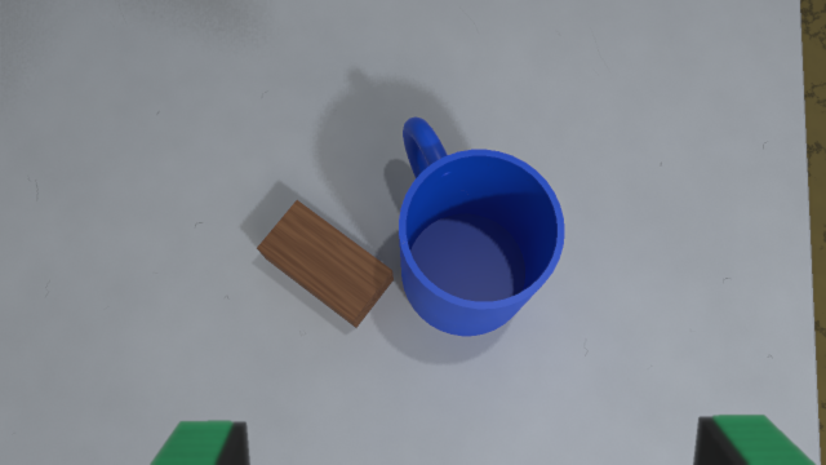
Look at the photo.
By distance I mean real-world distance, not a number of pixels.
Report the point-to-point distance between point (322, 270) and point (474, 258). 3 inches
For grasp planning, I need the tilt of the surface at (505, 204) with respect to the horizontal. 90 deg
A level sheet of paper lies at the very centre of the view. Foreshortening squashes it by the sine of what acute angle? 75 deg
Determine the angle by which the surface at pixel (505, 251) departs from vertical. 90 deg
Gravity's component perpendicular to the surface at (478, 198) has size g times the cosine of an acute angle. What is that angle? 90 deg
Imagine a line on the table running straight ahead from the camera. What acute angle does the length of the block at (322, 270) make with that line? 54 deg
